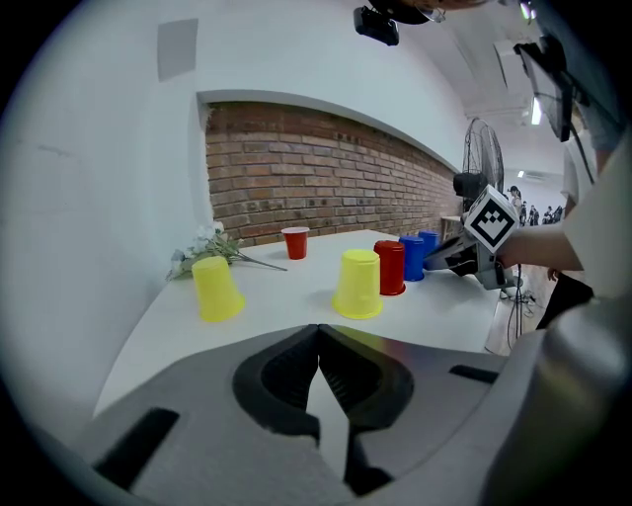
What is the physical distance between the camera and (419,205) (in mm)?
1306

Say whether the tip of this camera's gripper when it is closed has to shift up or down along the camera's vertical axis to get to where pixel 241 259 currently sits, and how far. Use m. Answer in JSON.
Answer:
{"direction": "up", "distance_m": 0.037}

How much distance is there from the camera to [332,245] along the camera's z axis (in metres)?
0.51

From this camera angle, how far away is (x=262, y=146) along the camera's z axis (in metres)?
0.61

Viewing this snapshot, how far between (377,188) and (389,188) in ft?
0.48

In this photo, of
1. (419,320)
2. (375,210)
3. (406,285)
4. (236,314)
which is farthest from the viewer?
(375,210)

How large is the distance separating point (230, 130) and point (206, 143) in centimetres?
12.5

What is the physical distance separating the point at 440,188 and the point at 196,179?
2.38 m

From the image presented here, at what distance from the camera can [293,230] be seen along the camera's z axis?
1.334 ft

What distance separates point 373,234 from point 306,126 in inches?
26.96

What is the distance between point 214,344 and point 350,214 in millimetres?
944

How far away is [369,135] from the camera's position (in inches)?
33.76

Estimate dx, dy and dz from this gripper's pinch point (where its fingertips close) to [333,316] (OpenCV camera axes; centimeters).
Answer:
(1.4, 3.0, 7.7)

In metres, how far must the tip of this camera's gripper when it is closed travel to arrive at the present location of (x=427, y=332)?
0.14

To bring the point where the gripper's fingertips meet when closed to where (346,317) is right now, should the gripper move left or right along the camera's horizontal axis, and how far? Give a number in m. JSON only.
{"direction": "right", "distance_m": 0.031}

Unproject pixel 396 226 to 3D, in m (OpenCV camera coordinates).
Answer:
(0.698, -0.231, 1.198)

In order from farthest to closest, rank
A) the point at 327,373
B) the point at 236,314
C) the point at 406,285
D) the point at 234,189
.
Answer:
the point at 234,189 > the point at 406,285 > the point at 236,314 > the point at 327,373

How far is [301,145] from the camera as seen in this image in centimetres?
69.4

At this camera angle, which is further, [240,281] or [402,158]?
[402,158]

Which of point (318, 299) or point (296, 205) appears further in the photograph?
point (296, 205)

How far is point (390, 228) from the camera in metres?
1.17

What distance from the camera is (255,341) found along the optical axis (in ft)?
0.25

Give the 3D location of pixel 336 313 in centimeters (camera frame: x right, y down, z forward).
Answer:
(2.7, 8.2, 19.2)

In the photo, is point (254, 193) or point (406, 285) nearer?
point (406, 285)

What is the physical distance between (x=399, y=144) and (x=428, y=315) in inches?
55.64

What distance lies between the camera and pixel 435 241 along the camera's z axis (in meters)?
0.29

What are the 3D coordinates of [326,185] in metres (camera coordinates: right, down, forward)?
(0.058, -0.394, 0.818)
